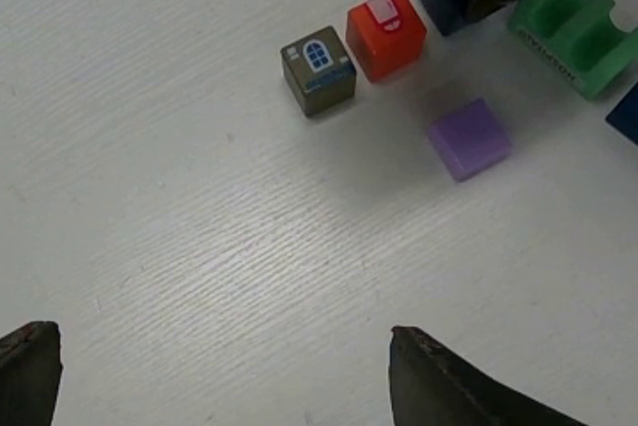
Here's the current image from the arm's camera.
Need depth of the red block near (x=387, y=32) from the camera. Give it in metres. ~0.34 meters
Let me know whether the red block near (x=387, y=32) exceeds 0.02 meters in width. yes
What depth does the camera see the green stepped block near (x=571, y=32) at, in metres? ~0.33 meters
